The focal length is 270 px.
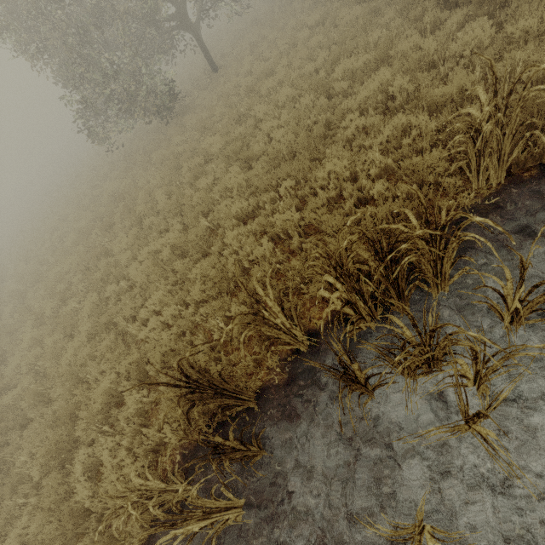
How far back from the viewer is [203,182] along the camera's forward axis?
8.53 metres

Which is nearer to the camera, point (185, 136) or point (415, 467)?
point (415, 467)

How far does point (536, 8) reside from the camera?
193 inches

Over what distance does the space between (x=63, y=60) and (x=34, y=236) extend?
11783mm

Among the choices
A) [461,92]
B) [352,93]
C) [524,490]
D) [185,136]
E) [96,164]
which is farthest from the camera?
[96,164]

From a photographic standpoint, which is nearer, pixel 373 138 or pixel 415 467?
pixel 415 467

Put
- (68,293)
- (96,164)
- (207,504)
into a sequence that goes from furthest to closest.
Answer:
1. (96,164)
2. (68,293)
3. (207,504)

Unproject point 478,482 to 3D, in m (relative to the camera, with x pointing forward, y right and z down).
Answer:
(2.69, 2.03, 2.07)

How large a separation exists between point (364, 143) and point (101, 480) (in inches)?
329

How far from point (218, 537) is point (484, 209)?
5789 millimetres

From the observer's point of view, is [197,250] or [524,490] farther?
[197,250]

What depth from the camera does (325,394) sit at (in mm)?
3793

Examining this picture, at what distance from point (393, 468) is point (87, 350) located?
7.19m

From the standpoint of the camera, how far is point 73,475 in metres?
5.03

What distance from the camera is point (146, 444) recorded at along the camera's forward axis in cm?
463

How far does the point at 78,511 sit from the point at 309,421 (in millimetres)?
4214

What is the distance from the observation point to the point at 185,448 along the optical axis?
14.6ft

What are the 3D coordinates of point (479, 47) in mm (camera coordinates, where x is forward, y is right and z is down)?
(5699, 4337, -4711)

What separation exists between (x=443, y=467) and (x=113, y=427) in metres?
5.61

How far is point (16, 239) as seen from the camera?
25.6 metres

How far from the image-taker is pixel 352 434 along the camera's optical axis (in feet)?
11.1

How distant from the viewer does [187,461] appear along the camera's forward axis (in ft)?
14.2

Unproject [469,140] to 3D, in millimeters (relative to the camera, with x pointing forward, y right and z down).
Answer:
(3574, 2586, -1737)
